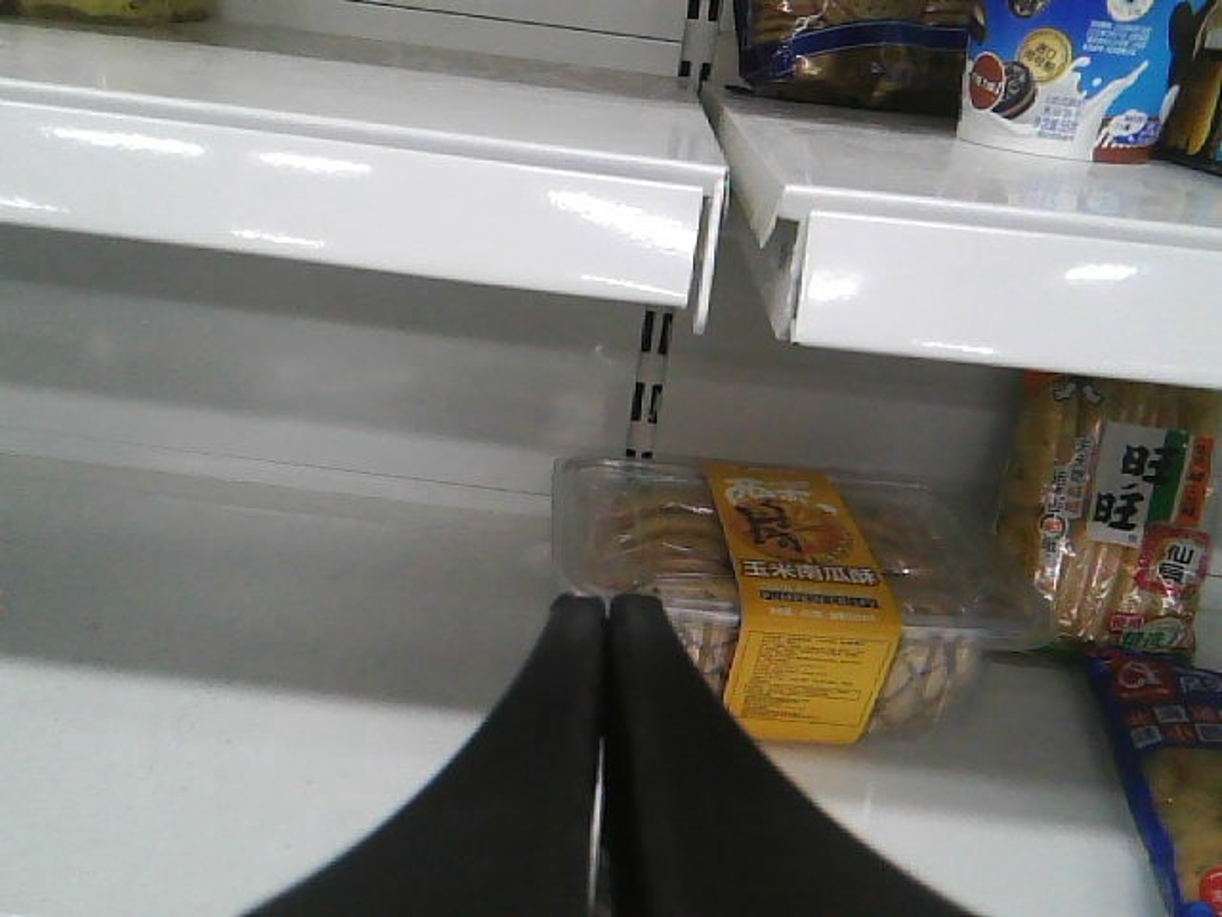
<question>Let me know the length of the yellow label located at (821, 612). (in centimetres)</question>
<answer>I'd guess 15.3 cm.</answer>
